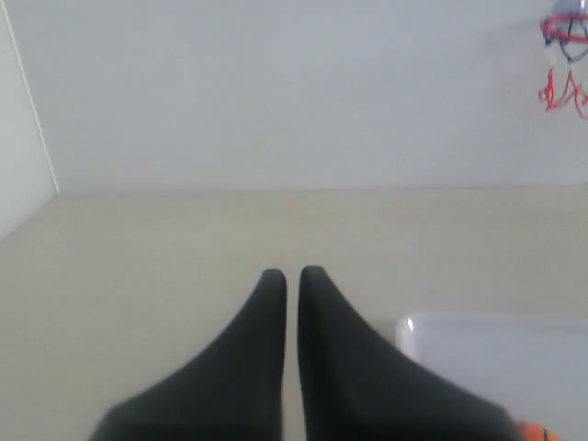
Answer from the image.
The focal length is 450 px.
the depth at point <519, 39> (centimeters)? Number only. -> 58
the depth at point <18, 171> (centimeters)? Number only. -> 66
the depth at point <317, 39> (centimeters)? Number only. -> 61
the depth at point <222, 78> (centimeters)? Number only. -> 64
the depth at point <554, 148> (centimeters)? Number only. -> 64
